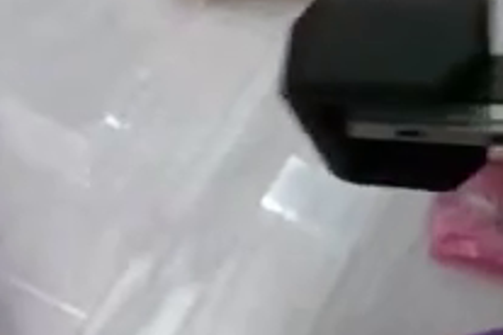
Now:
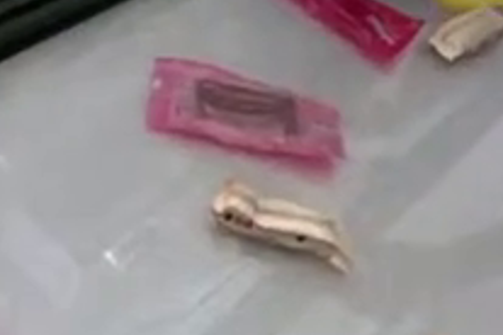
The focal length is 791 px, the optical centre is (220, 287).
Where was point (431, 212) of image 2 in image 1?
out of view
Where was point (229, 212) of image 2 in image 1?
out of view
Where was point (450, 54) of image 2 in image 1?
out of view
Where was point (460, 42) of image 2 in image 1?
out of view
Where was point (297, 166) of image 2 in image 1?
out of view
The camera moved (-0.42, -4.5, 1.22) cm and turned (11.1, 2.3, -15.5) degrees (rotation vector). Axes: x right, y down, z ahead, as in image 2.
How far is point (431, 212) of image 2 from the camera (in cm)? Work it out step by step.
Match in image 1: out of view, so can't triangulate
Depth by eye: about 44.9 cm
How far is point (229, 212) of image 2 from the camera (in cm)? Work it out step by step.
Match in image 1: out of view, so can't triangulate
Depth by eye: about 38.9 cm
